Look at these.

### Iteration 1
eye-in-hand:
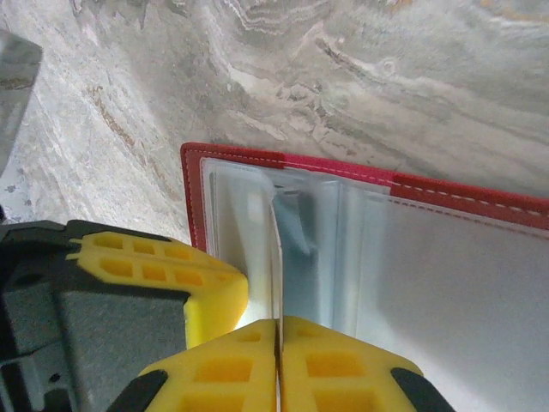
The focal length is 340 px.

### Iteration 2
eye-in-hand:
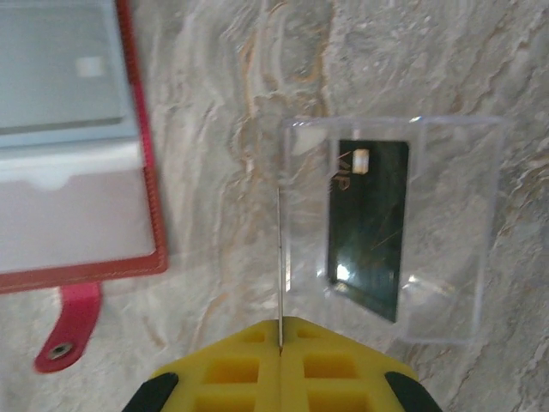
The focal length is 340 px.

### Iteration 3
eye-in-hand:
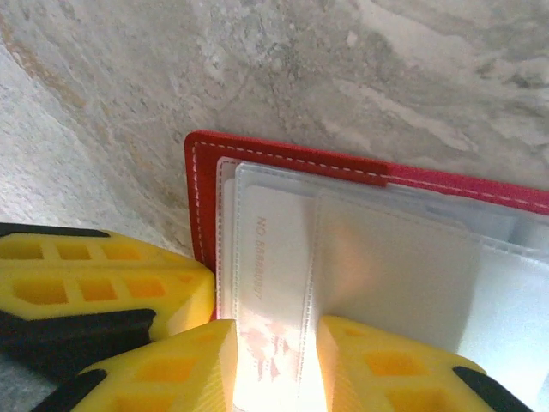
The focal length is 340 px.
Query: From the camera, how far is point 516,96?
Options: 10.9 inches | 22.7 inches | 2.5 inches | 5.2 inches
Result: 2.5 inches
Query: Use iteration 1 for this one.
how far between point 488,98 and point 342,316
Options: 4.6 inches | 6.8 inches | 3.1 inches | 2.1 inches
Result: 3.1 inches
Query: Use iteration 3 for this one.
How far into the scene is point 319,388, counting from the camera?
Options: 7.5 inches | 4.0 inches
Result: 4.0 inches
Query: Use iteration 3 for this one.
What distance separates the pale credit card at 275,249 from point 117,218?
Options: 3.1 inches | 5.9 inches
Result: 3.1 inches
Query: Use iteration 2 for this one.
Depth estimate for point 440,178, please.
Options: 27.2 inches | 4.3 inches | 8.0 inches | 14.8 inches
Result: 8.0 inches
